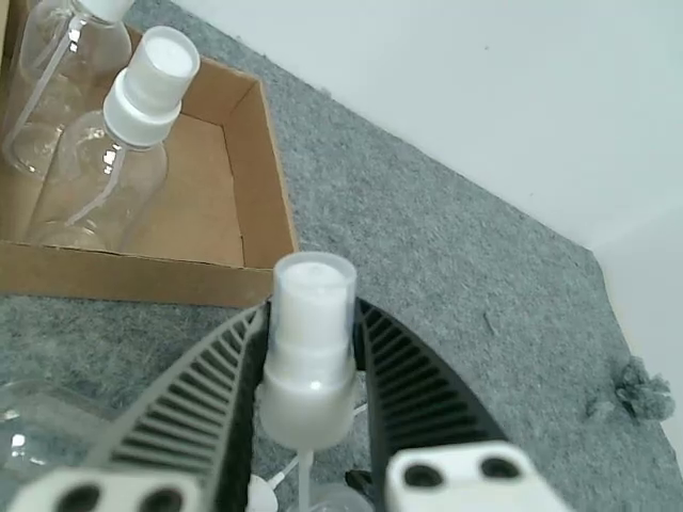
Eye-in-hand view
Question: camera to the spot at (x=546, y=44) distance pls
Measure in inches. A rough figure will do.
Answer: 18

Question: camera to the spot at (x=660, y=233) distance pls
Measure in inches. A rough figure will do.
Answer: 26

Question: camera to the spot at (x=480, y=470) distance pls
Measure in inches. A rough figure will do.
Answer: 3

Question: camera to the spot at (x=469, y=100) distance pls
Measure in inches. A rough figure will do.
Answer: 20

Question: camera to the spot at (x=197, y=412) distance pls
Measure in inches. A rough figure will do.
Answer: 4

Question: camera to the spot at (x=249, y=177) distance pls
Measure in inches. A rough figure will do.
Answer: 12

